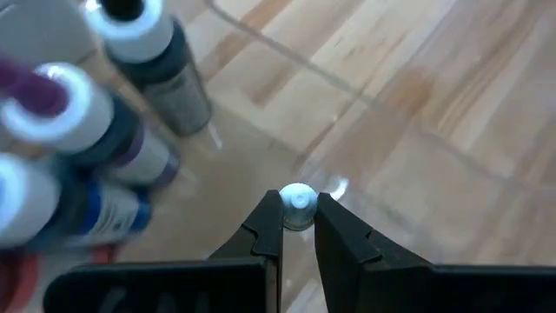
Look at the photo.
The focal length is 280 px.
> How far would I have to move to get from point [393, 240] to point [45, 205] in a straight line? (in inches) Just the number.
7.4
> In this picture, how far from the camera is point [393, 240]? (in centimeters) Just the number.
18.9
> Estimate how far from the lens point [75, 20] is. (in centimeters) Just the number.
18.0
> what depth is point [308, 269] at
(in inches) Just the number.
7.1
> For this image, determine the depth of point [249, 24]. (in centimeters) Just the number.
22.2
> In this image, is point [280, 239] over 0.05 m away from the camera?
yes
